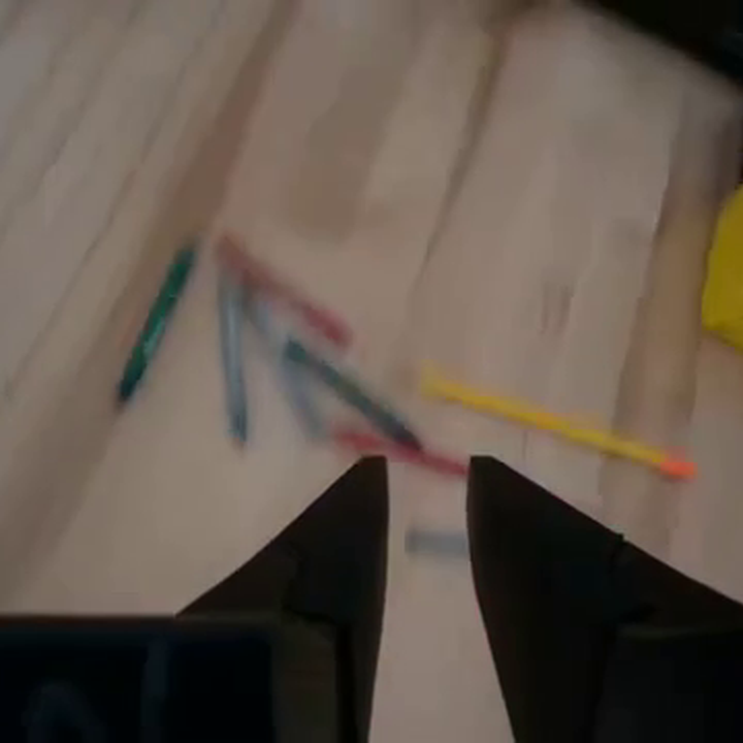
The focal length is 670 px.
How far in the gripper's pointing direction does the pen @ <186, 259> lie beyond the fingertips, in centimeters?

That'd be 24.4 centimeters.

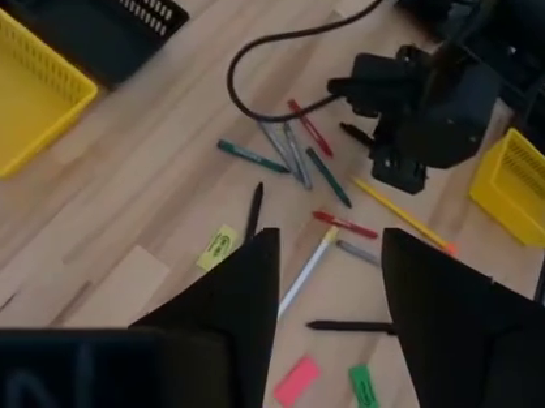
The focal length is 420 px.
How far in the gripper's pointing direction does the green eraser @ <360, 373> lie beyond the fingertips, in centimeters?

That'd be 25.5 centimeters.

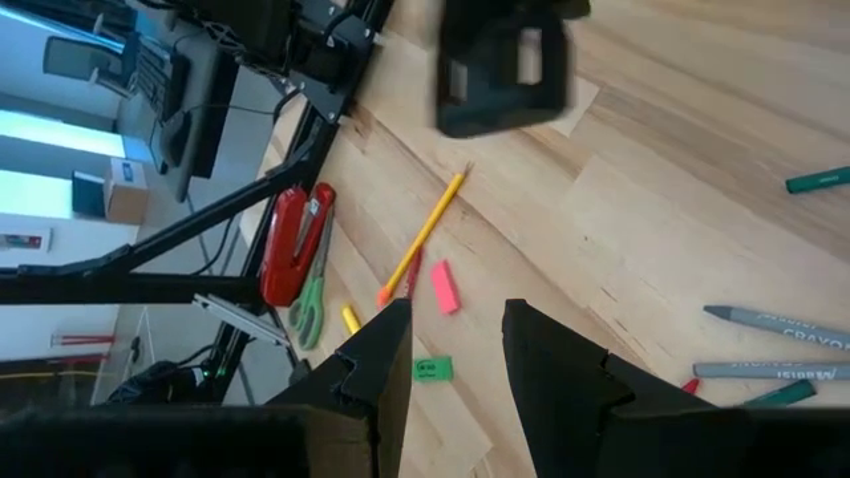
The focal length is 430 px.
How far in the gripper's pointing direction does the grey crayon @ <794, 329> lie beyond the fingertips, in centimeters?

That'd be 9.7 centimeters.

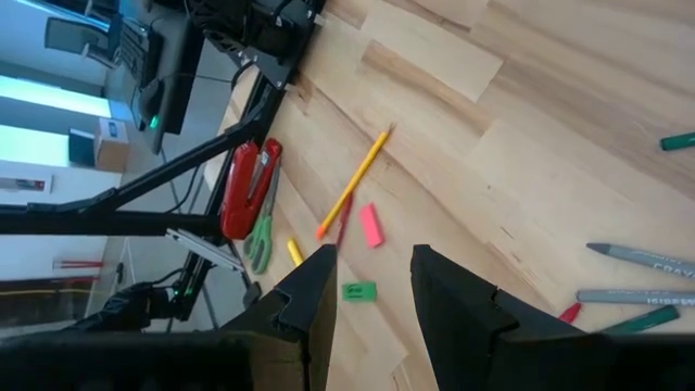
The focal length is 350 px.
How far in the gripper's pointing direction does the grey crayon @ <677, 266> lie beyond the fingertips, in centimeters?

That'd be 9.1 centimeters.

